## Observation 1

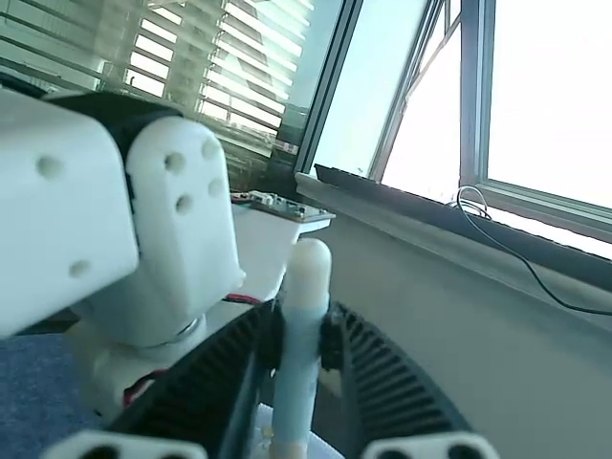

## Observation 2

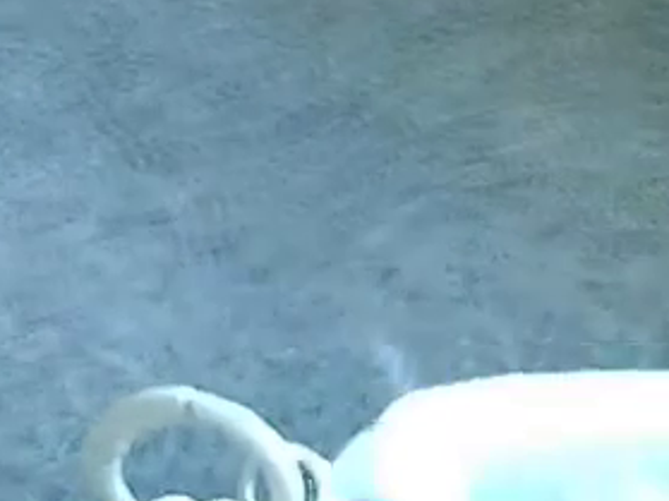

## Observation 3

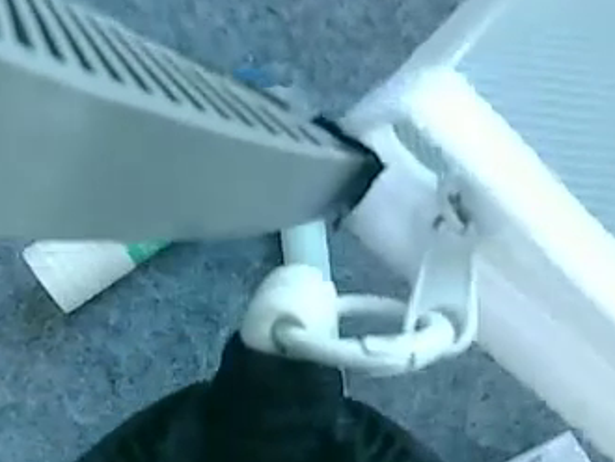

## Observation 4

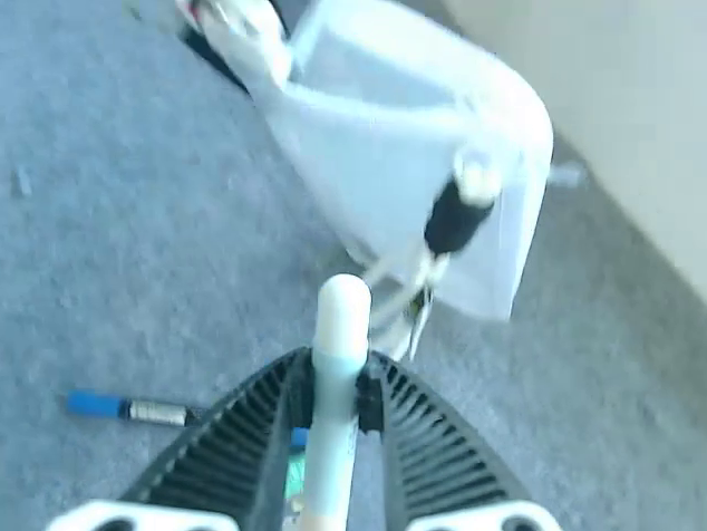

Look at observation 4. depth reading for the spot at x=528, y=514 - 7.5 cm
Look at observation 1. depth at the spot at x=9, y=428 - 37.2 cm
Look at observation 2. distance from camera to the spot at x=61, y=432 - 26.6 cm
